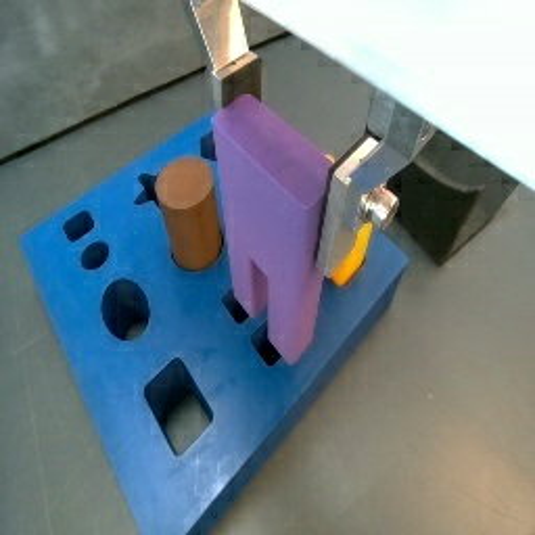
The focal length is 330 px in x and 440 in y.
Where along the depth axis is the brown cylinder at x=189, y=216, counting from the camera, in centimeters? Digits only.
22.0
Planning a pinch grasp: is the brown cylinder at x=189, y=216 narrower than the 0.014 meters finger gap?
Nope.
